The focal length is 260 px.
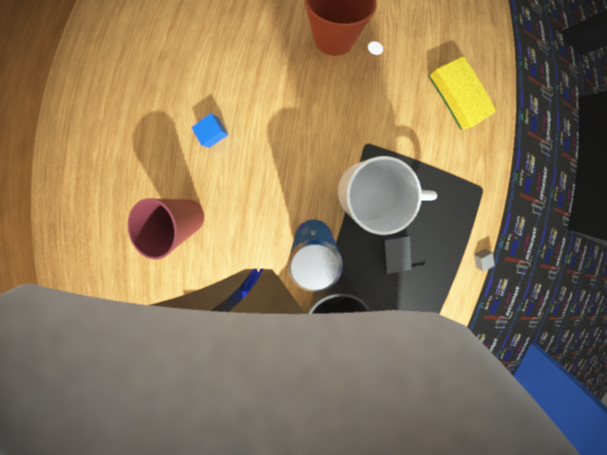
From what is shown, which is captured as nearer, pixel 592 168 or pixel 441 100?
pixel 441 100

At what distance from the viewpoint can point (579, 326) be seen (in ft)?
3.62

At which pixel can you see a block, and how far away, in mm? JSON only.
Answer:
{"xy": [210, 131], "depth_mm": 324}

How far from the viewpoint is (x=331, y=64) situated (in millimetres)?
332

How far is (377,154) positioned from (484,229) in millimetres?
223

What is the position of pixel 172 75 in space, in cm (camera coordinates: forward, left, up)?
(33.8, 21.0, 24.3)

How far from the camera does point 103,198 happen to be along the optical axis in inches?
14.84

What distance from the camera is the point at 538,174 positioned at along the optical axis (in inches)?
37.02

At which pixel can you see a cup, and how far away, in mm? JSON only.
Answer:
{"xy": [158, 225], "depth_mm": 332}

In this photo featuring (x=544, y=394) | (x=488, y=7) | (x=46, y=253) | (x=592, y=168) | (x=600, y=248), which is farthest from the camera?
(x=600, y=248)

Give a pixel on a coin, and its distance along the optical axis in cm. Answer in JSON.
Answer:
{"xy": [375, 48], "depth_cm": 32.3}

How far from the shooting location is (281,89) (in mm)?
342

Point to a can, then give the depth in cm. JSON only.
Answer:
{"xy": [314, 257], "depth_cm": 24.5}

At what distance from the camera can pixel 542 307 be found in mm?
1070

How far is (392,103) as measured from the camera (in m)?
0.34

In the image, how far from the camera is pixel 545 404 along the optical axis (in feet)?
2.62

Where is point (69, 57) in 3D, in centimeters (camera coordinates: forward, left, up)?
(32.3, 50.4, 36.7)

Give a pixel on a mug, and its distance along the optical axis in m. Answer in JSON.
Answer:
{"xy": [381, 194], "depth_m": 0.361}

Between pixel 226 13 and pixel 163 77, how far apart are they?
14.6 centimetres

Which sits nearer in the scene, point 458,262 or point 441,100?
point 441,100

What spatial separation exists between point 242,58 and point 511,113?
45.8 centimetres

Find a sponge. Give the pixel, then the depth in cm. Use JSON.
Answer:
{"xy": [462, 93], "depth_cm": 30.0}

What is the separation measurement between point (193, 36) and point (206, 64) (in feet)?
0.22
